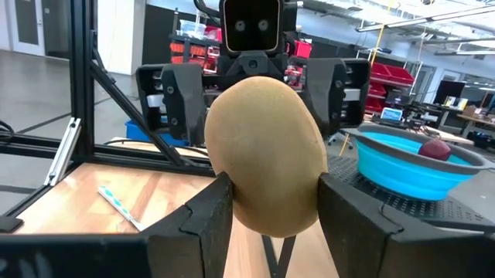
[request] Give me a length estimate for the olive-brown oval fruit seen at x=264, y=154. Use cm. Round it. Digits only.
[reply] 7
